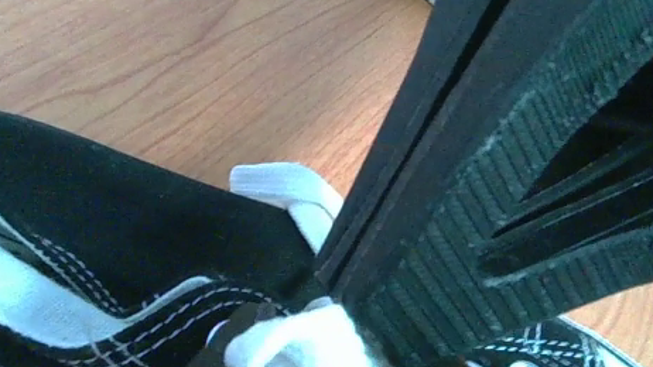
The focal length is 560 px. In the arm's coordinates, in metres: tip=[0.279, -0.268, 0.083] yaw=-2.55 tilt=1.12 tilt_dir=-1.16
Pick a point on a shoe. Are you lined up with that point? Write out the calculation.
Shoe: pixel (64, 273)
Going straight down, the gripper lands at: (331, 341)
Gap right in the image: about -0.050 m
Gap up in the image: about 0.020 m
Image right, in the arm's axes = (cos(yaw), sin(yaw)) = (cos(-2.55), sin(-2.55)) = (-0.830, -0.558)
Image up, in the arm's axes = (-sin(yaw), cos(yaw)) = (0.558, -0.830)
Move = gap right * image right + gap up * image up = -0.050 * (-0.830, -0.558) + 0.020 * (0.558, -0.830) = (0.053, 0.011) m
Goal = tip + move = (0.279, -0.268) + (0.053, 0.011) = (0.332, -0.257) m
Length of the move = sqrt(0.053^2 + 0.011^2) = 0.054 m
Lined up (within 0.02 m)? 0.054 >= 0.02, so no
